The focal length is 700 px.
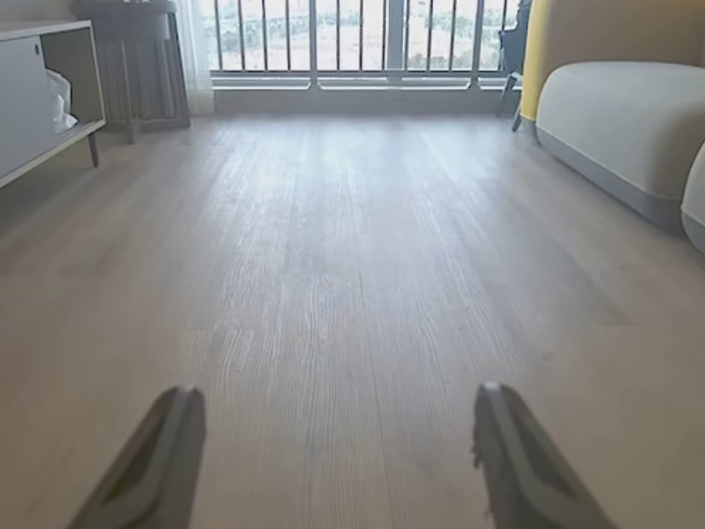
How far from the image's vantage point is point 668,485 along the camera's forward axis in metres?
0.912

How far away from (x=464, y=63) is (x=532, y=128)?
2.981ft

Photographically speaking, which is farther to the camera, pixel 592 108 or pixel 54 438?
pixel 592 108

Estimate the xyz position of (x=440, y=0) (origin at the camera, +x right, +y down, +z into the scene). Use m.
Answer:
(0.455, -1.369, 3.759)

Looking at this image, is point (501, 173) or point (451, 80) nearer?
point (501, 173)

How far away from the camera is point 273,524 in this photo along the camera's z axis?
846mm

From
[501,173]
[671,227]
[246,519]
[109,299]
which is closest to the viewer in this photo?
[246,519]

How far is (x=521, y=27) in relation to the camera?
3285 millimetres

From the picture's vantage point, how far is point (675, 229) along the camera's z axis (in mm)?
1842

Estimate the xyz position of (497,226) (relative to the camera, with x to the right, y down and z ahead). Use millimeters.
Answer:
(400, -103, 1958)

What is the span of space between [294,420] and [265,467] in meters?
0.121

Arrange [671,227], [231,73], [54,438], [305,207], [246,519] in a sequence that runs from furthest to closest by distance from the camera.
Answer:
[231,73] → [305,207] → [671,227] → [54,438] → [246,519]

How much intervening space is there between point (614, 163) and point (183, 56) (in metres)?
2.165

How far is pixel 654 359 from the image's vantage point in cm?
124.0

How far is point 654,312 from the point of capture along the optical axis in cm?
142.7

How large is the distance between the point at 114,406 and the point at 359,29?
10.089ft

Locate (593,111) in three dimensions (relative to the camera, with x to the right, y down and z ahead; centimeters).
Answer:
(77.3, -49.0, 228.7)

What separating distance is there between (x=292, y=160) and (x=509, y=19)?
176.4 cm

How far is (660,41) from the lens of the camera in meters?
2.732

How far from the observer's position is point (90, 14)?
3.035m

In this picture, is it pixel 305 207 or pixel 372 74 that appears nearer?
pixel 305 207

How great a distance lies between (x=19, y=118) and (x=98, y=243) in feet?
1.289

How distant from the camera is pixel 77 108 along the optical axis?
249.3 centimetres
